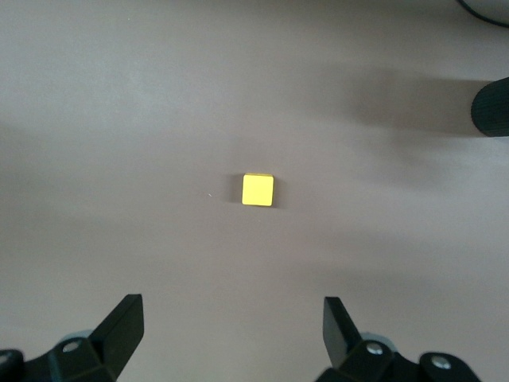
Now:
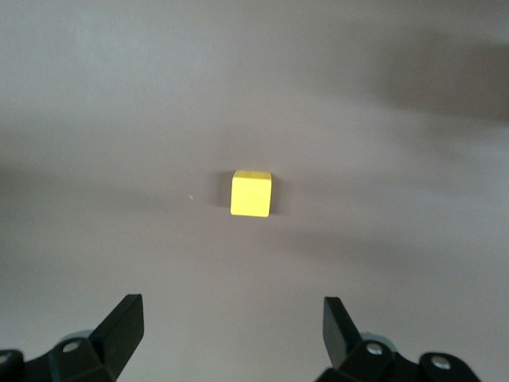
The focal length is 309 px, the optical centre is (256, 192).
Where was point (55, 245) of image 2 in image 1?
[97, 237]
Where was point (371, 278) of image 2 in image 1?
[356, 262]
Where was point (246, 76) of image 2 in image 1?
[253, 102]
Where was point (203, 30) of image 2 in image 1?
[222, 70]
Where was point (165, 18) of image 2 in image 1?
[195, 62]
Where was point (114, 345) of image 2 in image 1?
on the gripper
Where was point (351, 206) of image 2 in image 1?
[336, 201]
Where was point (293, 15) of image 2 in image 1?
[287, 59]
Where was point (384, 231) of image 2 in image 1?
[364, 222]
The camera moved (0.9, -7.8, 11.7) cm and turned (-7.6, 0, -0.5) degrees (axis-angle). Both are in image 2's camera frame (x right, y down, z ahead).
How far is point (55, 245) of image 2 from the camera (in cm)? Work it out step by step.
Match in image 1: (97, 237)
Lens distortion: small
Corrected for the turn = (97, 237) rotated by (7.6, 0, 0.5) degrees = (98, 194)
Shift in y = 194 - 245 = -51 px
Pixels from centre = 194 - 192 = 2 px
Depth = (focal length · move down - pixels from centre · move ahead) / shift = (309 · (-7.8) - 2 · 11.7) / (-51) = (-2410.2 - 23.4) / (-51) = -2433.6 / (-51) = 47.7 cm
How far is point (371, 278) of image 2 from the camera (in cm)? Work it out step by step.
Match in image 1: (356, 262)
Lens distortion: small
Corrected for the turn = (356, 262) rotated by (7.6, 0, 0.5) degrees = (353, 221)
Shift in y = 221 - 278 = -57 px
Pixels from centre = 221 - 192 = 29 px
Depth = (focal length · move down - pixels from centre · move ahead) / shift = (309 · (-7.8) - 29 · 11.7) / (-57) = (-2410.2 - 339.3) / (-57) = -2749.5 / (-57) = 48.2 cm
